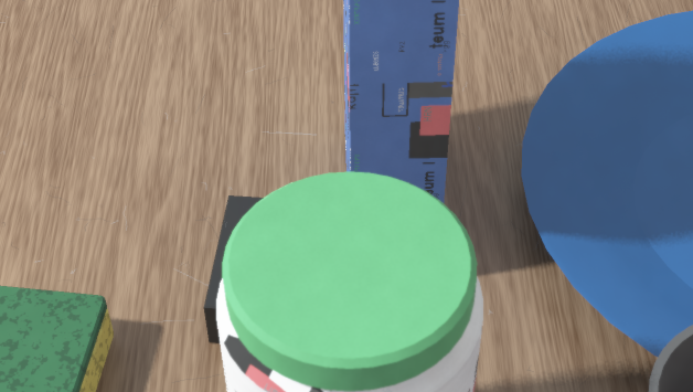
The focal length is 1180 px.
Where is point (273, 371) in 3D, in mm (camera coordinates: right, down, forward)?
(-21, 50, 338)

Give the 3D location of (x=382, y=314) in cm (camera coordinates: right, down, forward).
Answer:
(1.0, 3.3, 33.3)

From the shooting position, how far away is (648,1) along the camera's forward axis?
65.4cm

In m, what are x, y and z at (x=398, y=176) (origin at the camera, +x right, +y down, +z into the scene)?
(0.021, -0.008, 0.469)

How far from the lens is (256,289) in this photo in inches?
13.34

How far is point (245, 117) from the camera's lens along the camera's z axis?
592mm

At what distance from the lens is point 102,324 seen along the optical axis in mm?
482

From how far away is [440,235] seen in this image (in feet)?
1.156

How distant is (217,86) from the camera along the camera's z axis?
1.997 feet

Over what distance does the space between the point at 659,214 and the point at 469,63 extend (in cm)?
13.6

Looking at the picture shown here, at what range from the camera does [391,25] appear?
0.414 metres

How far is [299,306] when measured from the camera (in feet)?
1.098

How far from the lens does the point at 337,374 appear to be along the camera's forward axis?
32.5 cm
